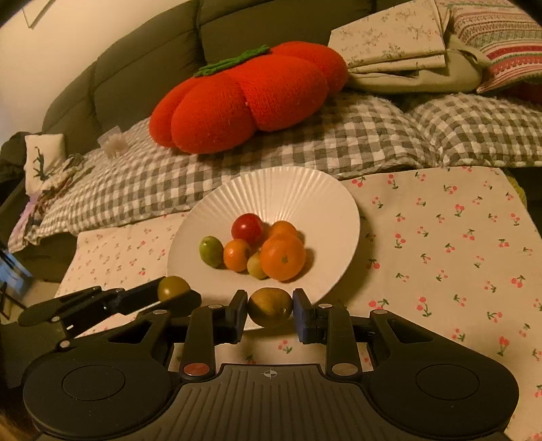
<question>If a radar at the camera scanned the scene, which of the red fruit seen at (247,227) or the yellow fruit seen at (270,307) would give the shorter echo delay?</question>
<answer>the yellow fruit</answer>
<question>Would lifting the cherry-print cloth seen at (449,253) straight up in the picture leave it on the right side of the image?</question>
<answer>yes</answer>
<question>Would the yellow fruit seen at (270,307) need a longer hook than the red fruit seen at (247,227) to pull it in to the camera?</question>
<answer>no</answer>
